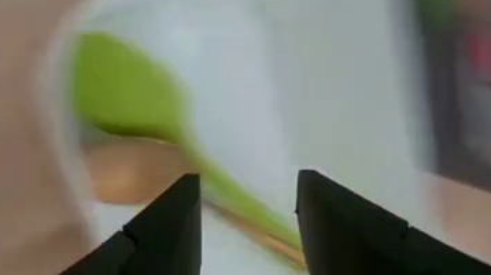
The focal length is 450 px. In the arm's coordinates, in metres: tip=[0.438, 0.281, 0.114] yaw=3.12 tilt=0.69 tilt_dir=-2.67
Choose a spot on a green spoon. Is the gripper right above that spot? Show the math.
Green spoon: pixel (132, 99)
Spot straight below the gripper: (91, 145)
Gap right in the picture ~ 0.014 m
Gap up in the picture ~ 0.019 m
Picture right, in the arm's axes = (cos(yaw), sin(yaw)) = (cos(3.12), sin(3.12)) = (-1.000, 0.022)
Picture up, in the arm's axes = (-sin(yaw), cos(yaw)) = (-0.022, -1.000)
Move = gap right * picture right + gap up * picture up = 0.014 * (-1.000, 0.022) + 0.019 * (-0.022, -1.000) = (-0.014, -0.019) m
Goal = tip + move = (0.438, 0.281) + (-0.014, -0.019) = (0.424, 0.262) m
Length of the move = sqrt((-0.014)**2 + (-0.019)**2) = 0.024 m
Lined up (within 0.02 m)? 0.024 >= 0.02, so no
